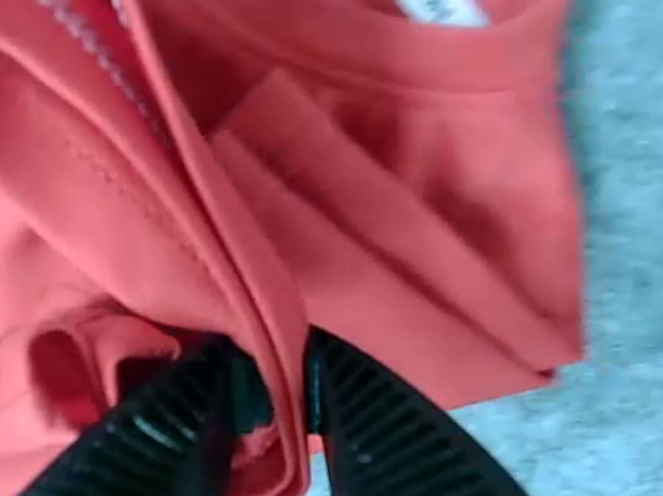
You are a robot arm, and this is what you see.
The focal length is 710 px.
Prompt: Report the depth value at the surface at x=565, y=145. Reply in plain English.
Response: I'd estimate 0.163 m.

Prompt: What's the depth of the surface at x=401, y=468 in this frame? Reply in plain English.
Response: The depth is 0.092 m.

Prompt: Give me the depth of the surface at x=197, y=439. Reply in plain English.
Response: About 0.099 m from the camera.

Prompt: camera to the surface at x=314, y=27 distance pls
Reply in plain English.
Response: It's 0.153 m away.

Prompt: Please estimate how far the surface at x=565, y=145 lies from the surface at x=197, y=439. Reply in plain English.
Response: They're about 0.108 m apart.

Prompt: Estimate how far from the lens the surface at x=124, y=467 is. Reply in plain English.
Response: It's 0.092 m away.

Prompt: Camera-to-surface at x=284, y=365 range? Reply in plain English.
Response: Approximately 0.121 m.

